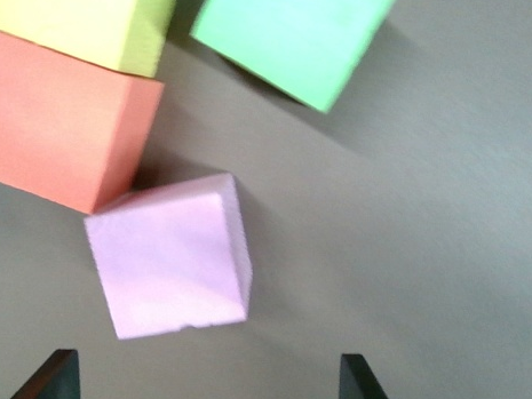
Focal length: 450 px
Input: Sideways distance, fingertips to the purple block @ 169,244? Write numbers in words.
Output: Two centimetres left
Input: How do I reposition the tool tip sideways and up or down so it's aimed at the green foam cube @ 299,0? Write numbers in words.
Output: Three centimetres right; fourteen centimetres up
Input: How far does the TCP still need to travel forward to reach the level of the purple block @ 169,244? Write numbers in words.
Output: Three centimetres
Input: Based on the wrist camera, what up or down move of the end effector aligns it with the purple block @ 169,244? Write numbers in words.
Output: Four centimetres up
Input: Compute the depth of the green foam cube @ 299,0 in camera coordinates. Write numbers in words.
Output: Seventeen centimetres
